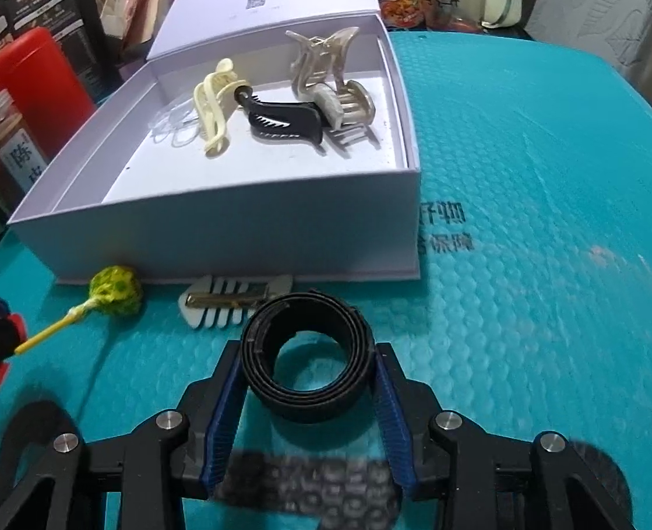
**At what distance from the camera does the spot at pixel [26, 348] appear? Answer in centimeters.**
approx. 10.7 cm

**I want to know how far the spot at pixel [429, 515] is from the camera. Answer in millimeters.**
approx. 95 mm

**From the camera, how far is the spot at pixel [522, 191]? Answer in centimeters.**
approx. 17.4 cm

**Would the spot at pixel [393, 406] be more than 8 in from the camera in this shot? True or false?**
false

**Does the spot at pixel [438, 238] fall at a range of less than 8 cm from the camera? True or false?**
false

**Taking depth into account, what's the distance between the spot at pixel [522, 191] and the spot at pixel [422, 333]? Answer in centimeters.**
approx. 10.4 cm

